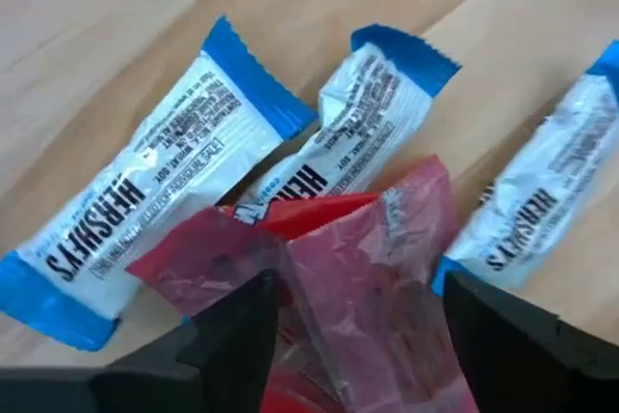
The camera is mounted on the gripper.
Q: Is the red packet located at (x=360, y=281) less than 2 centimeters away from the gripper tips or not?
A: yes
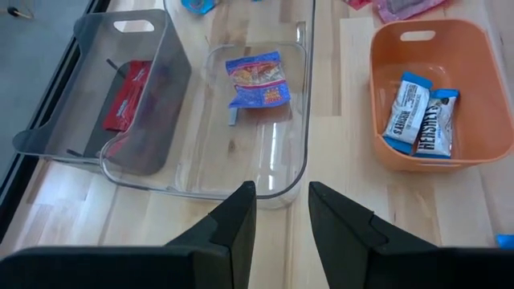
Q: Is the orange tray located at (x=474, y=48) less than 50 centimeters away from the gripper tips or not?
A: yes
